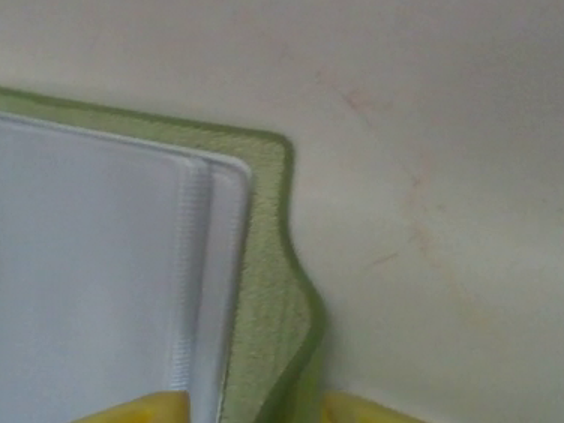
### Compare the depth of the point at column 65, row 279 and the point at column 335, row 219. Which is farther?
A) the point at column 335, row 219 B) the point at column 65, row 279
B) the point at column 65, row 279

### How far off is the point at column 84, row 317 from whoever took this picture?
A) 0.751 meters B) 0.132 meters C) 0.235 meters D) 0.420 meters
B) 0.132 meters

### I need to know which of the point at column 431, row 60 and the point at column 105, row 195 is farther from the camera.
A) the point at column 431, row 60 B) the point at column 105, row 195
B) the point at column 105, row 195

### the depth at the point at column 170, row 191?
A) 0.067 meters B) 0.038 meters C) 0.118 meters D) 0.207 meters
C) 0.118 meters

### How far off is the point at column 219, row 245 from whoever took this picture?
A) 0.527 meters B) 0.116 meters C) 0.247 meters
B) 0.116 meters

